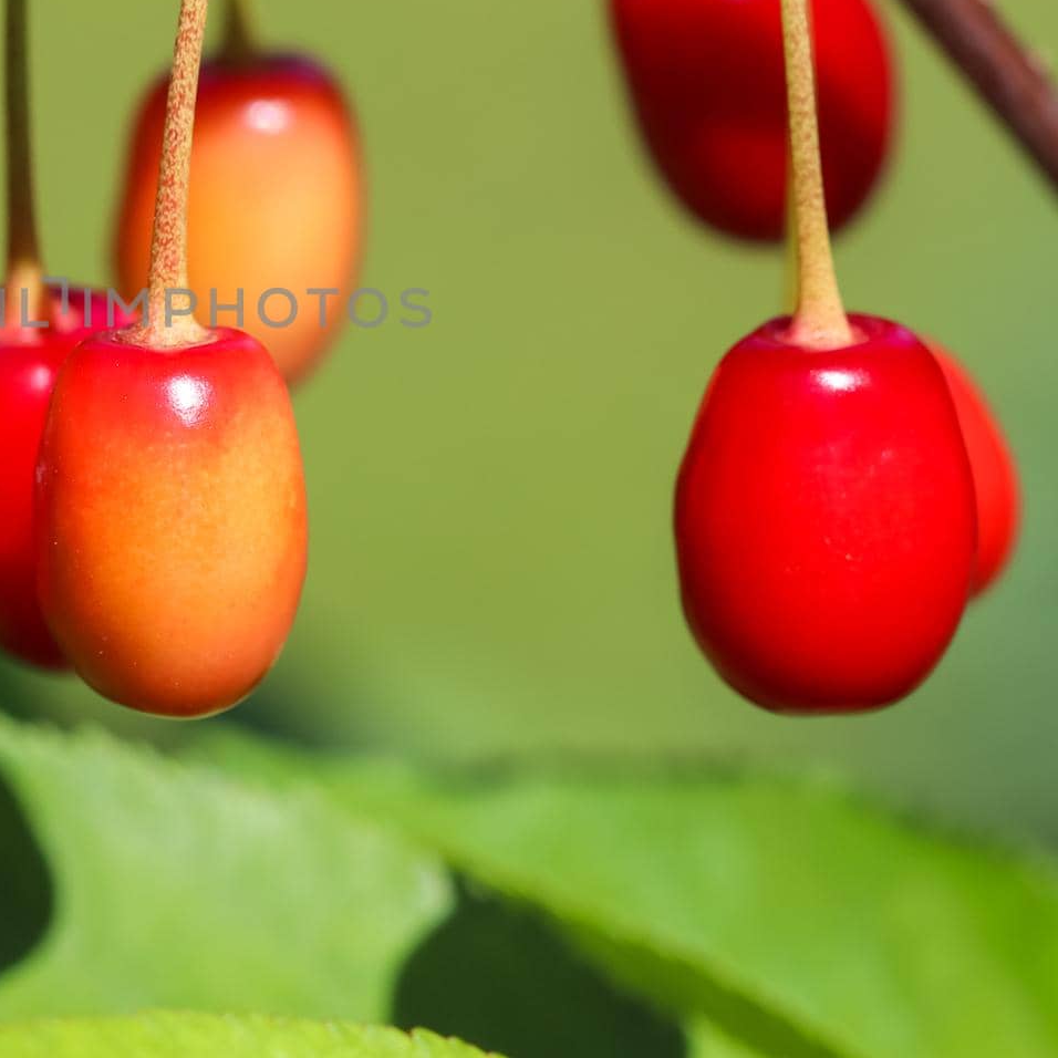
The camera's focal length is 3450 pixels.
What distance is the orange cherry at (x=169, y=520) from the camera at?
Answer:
15.2 centimeters
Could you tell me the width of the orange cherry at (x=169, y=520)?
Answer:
1.2 centimeters
